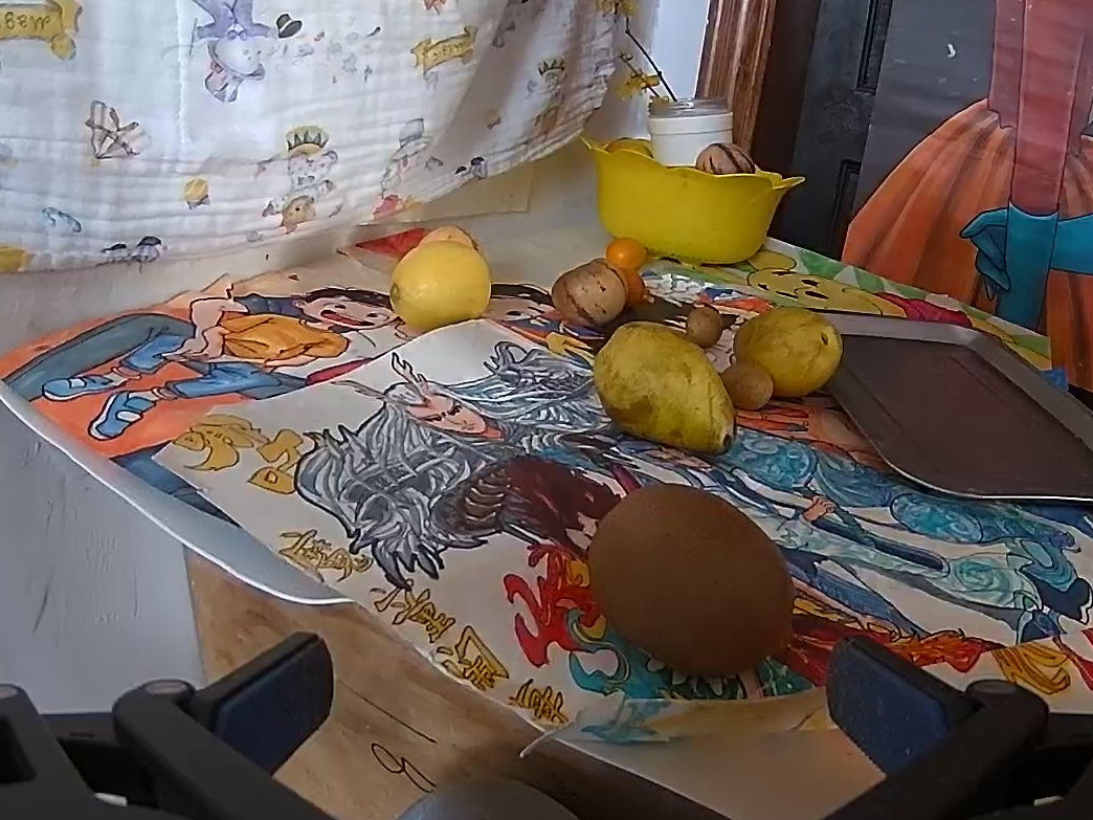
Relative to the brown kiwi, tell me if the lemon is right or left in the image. left
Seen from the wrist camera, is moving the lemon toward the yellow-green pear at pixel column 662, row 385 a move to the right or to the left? right
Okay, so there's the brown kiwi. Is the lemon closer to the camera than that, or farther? farther
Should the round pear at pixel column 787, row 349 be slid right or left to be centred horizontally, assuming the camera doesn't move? left
